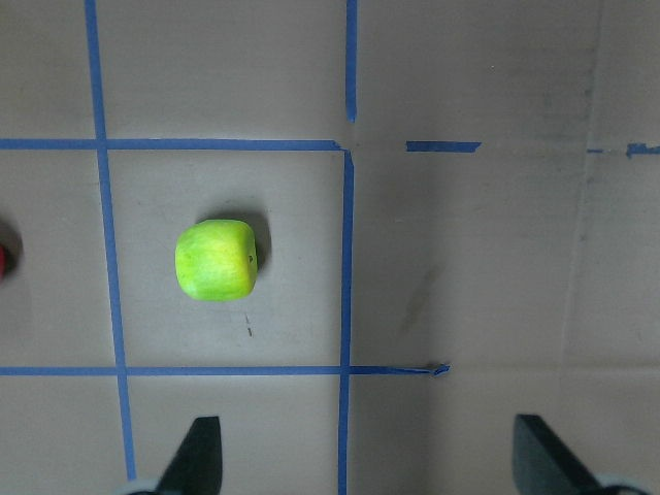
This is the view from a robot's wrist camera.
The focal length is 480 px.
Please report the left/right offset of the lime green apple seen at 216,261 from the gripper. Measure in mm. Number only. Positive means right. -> -114
